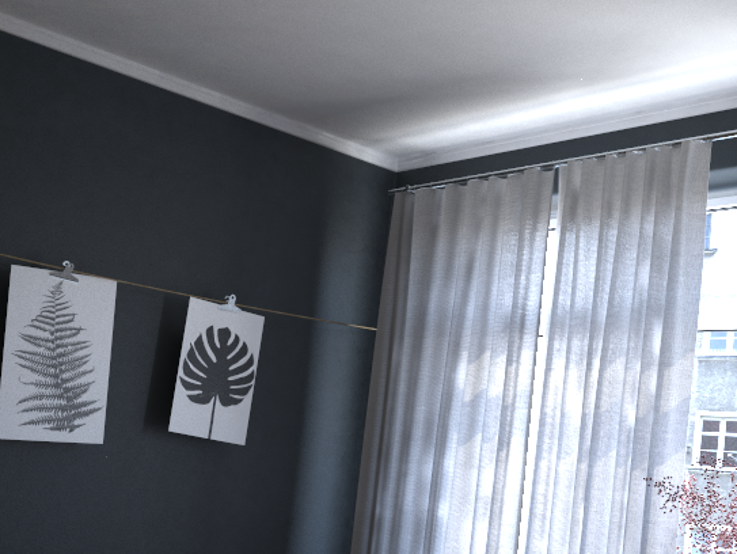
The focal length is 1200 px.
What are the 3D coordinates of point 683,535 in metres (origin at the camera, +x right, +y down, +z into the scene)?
(1.20, 0.99, 4.69)

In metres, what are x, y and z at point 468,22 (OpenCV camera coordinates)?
(0.34, -0.86, 4.28)

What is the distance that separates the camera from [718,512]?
4608mm

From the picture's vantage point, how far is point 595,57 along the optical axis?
449 centimetres

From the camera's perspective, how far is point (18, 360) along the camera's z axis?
174 inches

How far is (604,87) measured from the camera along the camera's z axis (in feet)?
15.6

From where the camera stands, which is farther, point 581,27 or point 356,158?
point 356,158

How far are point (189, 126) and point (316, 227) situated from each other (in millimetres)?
810

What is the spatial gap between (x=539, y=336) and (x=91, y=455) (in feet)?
6.65

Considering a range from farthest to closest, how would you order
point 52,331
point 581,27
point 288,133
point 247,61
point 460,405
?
1. point 288,133
2. point 460,405
3. point 247,61
4. point 52,331
5. point 581,27

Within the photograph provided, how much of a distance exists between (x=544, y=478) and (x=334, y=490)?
1.26 meters

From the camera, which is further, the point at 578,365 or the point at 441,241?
the point at 441,241

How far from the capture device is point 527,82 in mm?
4786

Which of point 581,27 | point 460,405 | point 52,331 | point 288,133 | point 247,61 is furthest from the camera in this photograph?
point 288,133

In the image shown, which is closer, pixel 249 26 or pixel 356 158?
pixel 249 26

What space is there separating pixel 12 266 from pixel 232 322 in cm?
104

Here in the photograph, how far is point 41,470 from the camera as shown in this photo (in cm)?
457

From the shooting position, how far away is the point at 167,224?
199 inches

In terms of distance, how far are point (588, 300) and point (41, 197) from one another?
2.16m

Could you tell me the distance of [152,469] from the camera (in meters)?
4.92

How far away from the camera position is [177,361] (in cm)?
504

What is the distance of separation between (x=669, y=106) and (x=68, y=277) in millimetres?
2419

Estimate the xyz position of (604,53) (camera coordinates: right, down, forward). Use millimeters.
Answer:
(821, -777, 4445)
